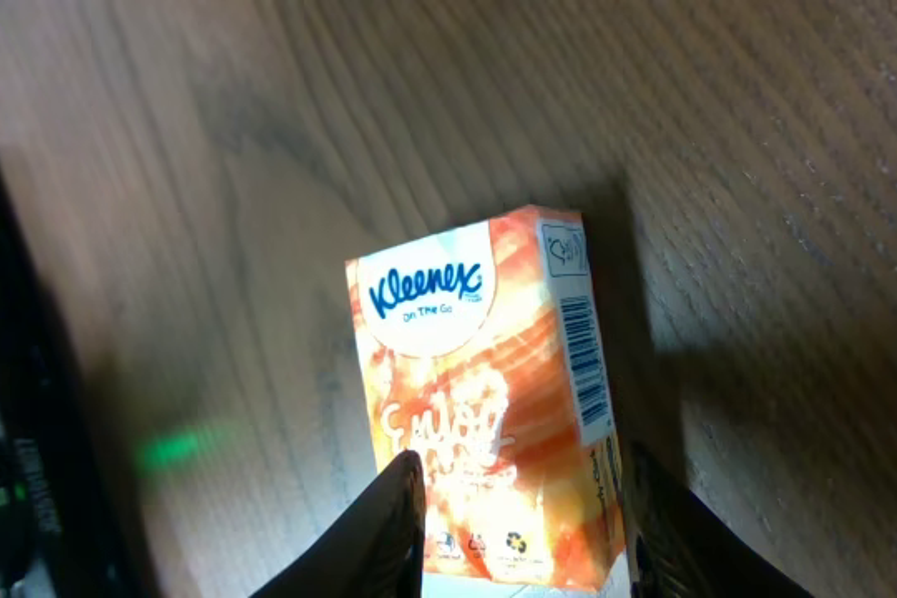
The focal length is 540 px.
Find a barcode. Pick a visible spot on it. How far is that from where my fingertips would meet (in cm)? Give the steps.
Where the fingertips would meet: at (510, 494), depth ≈ 9.5 cm
Barcode: at (577, 313), depth ≈ 11.2 cm
Forward = object depth − fingertip depth = 11.2 − 9.5 = 1.7 cm
Right of the fingertips ≈ 1.4 cm
Down from the fingertips ≈ -3.1 cm
Straight-line distance = √(forward² + right² + down²) = √(1.7² + 1.4² + (-3.1)²) = 3.8 cm
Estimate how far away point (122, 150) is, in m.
0.228
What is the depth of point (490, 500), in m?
0.109
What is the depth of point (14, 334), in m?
0.257
